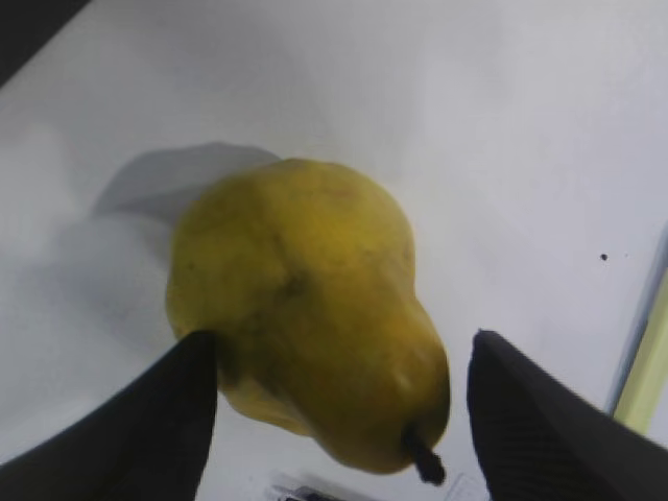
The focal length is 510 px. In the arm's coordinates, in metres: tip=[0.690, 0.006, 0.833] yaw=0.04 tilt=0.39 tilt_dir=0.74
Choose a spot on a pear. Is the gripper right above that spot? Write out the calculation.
Pear: at (308, 308)
Spot straight below the gripper: (344, 368)
Error right in the picture ~ -0.012 m
Error up in the picture ~ 0.020 m
Picture right, in the arm's axes = (cos(yaw), sin(yaw)) = (cos(0.04), sin(0.04)) = (0.999, 0.040)
Picture up, in the arm's axes = (-sin(yaw), cos(yaw)) = (-0.040, 0.999)
Move = error right * picture right + error up * picture up = -0.012 * (0.999, 0.040) + 0.020 * (-0.040, 0.999) = (-0.013, 0.019) m
Target = tip + move = (0.690, 0.006) + (-0.013, 0.019) = (0.677, 0.025) m
Length of the move = sqrt((-0.013)**2 + 0.019**2) = 0.023 m
Lined up (within 0.02 m)? 0.023 >= 0.02, so no
